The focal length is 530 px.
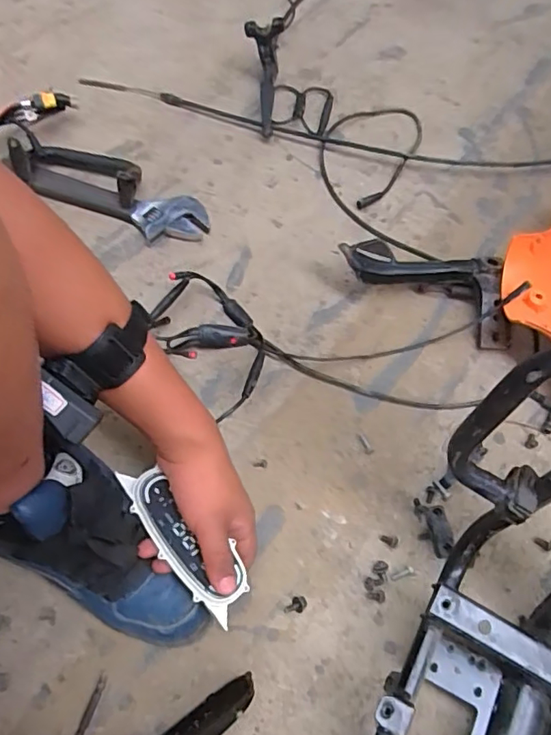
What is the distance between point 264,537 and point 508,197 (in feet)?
1.73

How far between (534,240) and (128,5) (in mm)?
674

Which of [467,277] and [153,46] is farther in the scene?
[153,46]

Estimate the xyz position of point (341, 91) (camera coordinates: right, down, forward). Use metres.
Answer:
(0.092, -0.367, 0.763)

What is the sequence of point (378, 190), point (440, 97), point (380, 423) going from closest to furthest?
1. point (380, 423)
2. point (378, 190)
3. point (440, 97)

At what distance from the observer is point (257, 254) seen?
649 millimetres

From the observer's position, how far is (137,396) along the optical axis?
39.6cm

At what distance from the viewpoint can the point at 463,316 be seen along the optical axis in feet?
2.03

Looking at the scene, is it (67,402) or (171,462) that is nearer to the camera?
(67,402)

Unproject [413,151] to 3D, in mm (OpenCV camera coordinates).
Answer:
(182, -273, 717)

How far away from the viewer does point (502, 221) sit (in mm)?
678

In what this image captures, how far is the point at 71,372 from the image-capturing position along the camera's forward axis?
0.38 m

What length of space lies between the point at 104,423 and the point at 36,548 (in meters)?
0.16

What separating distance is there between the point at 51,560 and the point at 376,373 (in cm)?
36.7

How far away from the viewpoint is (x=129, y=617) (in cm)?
43.0

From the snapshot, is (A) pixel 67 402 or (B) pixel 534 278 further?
(B) pixel 534 278

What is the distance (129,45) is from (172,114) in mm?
158

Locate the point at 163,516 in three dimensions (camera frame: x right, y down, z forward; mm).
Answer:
(-91, 127, 431)

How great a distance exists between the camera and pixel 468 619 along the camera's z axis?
1.339 feet

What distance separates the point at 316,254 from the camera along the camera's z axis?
2.135 ft

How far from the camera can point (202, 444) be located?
41.6 centimetres

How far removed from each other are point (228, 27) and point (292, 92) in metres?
0.15

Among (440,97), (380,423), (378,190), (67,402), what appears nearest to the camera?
(67,402)
